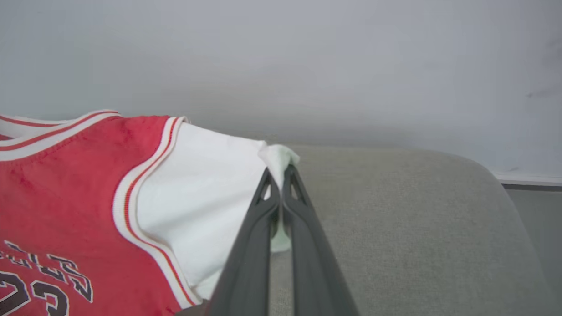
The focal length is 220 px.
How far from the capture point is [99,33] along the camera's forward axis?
13.54 inches

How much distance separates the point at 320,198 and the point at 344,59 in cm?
22.3

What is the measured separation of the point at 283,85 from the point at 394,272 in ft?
1.08

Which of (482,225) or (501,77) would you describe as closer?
(482,225)

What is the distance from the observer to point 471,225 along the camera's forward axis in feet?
1.00

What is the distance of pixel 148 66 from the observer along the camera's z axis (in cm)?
38.5

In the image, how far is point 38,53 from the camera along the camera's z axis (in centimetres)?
37.1

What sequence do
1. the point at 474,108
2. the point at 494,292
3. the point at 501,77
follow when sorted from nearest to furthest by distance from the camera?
the point at 494,292 → the point at 501,77 → the point at 474,108

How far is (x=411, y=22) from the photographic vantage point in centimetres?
30.6

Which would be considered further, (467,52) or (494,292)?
(467,52)

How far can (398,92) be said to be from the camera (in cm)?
40.0

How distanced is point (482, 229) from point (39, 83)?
829 mm

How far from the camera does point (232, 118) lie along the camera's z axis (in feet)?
1.56

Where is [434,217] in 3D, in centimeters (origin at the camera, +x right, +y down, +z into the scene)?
(21.3, 8.4, 30.8)

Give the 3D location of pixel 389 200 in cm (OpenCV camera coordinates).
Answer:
(15.7, 6.1, 32.4)

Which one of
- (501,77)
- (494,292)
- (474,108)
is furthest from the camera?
(474,108)

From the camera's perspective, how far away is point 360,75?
378 mm

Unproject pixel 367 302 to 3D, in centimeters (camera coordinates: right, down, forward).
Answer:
(9.8, 16.5, 25.0)

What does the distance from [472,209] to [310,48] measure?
34.0 centimetres

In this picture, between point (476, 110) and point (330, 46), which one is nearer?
point (330, 46)

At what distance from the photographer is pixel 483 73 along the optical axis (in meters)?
0.36

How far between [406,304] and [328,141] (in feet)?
1.11

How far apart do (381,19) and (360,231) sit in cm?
29.2
